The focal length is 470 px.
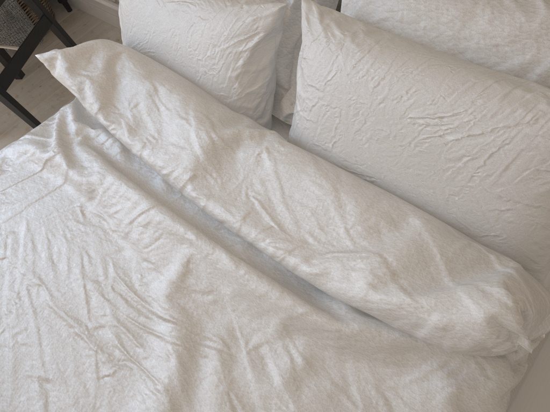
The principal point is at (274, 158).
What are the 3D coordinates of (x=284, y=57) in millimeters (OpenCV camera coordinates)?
(20, -219, 1025)

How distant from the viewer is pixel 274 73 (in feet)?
3.32

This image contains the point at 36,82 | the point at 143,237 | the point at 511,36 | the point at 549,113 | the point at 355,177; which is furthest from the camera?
the point at 36,82

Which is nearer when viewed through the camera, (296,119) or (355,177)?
(355,177)

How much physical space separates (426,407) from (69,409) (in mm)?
541

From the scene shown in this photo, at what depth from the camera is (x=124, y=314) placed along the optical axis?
32.4 inches

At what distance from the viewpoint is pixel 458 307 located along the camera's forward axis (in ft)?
1.93

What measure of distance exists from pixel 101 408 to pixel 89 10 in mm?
2049

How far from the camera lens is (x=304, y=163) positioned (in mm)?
832

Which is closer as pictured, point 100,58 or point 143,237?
point 143,237

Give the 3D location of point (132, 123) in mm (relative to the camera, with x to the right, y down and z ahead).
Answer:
(-305, -74, 1014)

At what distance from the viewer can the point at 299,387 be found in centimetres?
69

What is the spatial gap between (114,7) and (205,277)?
1633mm

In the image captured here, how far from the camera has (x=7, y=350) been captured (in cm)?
83

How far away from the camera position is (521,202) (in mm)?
659

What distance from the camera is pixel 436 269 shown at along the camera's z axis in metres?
0.66

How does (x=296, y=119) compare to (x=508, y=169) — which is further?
(x=296, y=119)

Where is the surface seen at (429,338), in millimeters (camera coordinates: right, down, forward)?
(200, 234, 614)

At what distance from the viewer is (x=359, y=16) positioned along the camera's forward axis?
0.86 meters

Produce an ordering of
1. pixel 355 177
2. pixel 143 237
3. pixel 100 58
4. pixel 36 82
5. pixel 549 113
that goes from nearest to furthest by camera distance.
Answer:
pixel 549 113
pixel 355 177
pixel 143 237
pixel 100 58
pixel 36 82

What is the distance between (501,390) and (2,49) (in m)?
2.19

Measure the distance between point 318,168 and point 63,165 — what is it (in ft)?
1.87

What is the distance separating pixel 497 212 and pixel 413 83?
223 millimetres
